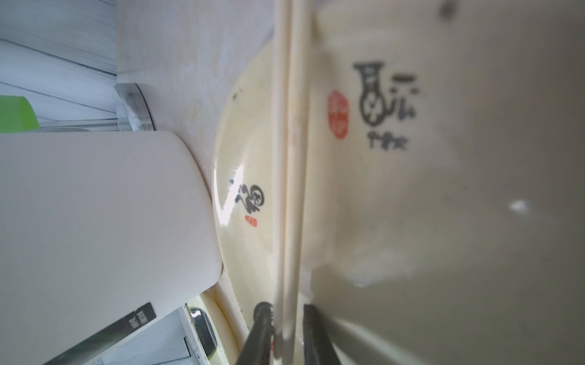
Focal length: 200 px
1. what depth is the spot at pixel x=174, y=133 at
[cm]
20.2 centimeters.
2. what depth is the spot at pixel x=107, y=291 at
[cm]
12.2 centimeters.
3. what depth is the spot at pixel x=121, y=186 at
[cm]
13.5 centimeters.
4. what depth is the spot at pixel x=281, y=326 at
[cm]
8.8 centimeters.
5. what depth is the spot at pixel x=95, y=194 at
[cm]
12.6 centimeters.
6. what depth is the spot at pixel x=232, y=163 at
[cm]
10.6 centimeters.
